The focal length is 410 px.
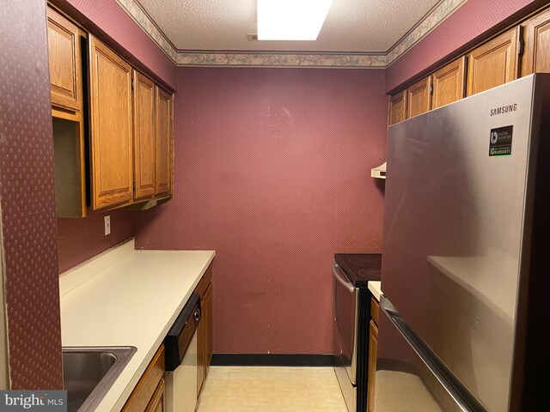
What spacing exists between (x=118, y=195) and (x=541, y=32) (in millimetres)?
1794

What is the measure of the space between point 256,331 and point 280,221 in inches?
35.0

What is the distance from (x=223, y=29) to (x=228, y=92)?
577 millimetres

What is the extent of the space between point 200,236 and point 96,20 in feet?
5.95

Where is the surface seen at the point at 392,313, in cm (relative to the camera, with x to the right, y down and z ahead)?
(41, 38, 145)

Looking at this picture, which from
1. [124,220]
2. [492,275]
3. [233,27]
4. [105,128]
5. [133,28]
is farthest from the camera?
[124,220]

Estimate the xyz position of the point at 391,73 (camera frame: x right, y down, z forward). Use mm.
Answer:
(825, -941, 2918)

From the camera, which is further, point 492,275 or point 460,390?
point 460,390

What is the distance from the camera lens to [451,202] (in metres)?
0.97

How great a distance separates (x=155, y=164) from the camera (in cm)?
258

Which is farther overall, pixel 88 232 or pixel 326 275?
pixel 326 275

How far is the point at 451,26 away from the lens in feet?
6.42

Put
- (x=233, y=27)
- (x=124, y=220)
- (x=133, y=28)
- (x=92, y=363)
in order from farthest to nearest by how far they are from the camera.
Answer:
(x=124, y=220), (x=233, y=27), (x=133, y=28), (x=92, y=363)

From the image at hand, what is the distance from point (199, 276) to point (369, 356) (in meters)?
1.09

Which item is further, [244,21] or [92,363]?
[244,21]

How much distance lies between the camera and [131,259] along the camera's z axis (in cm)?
288

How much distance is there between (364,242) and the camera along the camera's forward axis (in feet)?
10.4

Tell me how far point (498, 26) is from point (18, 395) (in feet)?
6.01

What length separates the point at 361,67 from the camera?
3.05 metres

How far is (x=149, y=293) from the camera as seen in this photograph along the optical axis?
209 centimetres

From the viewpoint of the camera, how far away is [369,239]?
3.18m

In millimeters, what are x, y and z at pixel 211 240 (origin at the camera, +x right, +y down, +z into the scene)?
(-483, 266, 3148)

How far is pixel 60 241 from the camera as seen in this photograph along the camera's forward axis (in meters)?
1.99
